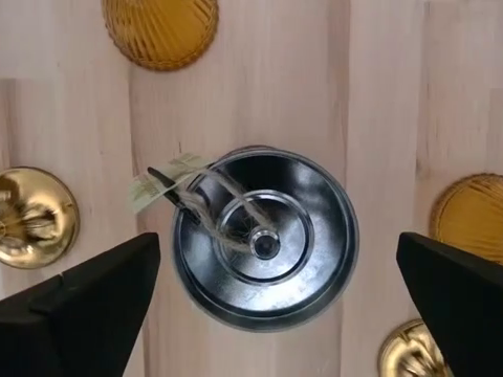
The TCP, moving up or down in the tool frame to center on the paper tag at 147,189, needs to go 1 cm up.
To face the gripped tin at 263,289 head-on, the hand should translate 1 cm to the left and 3 cm down.
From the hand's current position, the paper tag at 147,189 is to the left.
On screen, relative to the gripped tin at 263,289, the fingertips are higher.
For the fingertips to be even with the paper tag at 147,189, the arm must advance 3 cm.
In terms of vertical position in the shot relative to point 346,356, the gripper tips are further up.
